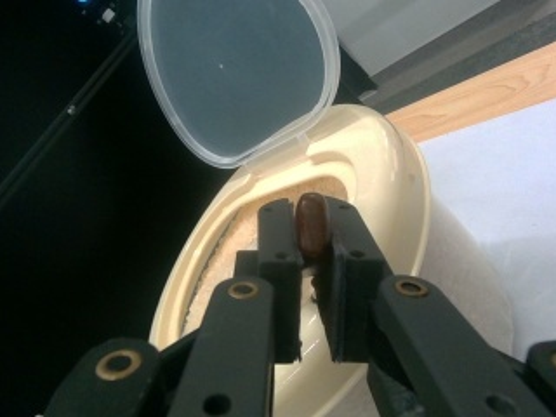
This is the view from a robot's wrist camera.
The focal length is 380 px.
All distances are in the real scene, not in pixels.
[request] How long would a straight line from pixel (46, 231) to pixel (315, 212) be?
[reply] around 117.0 cm
[request] Which one's nearer, pixel (75, 330) or the brown spoon handle?
[reply] the brown spoon handle
[request] What is the distance between the camera and pixel (542, 280)?
[reply] around 23.2 cm
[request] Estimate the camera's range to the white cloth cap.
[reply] no white cloth cap visible
